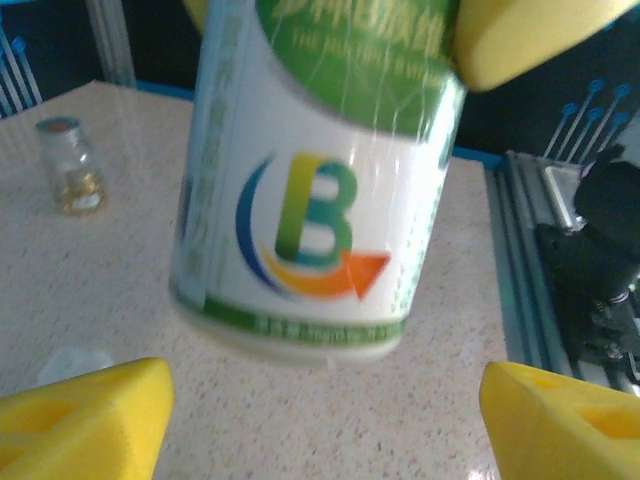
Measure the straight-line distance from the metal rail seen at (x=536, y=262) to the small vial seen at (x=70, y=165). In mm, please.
505 millimeters
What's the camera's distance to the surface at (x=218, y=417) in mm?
271 millimeters
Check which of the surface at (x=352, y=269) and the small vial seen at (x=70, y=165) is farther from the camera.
the small vial seen at (x=70, y=165)
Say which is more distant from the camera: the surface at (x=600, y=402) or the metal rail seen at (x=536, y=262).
the metal rail seen at (x=536, y=262)
